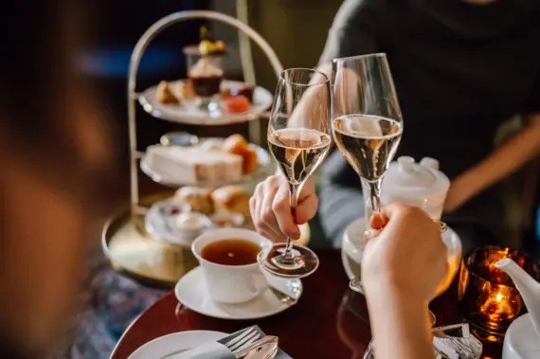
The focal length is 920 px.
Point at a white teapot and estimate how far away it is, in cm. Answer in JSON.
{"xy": [409, 193], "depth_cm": 96.4}
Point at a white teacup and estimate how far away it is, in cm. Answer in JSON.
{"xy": [231, 275], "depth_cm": 94.3}
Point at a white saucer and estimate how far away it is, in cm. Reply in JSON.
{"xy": [201, 114], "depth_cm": 137.1}
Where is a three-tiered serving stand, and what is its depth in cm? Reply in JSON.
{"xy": [132, 219], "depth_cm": 143.3}
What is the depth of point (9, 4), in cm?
160.0
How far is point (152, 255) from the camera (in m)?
1.33
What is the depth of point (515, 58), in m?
1.37
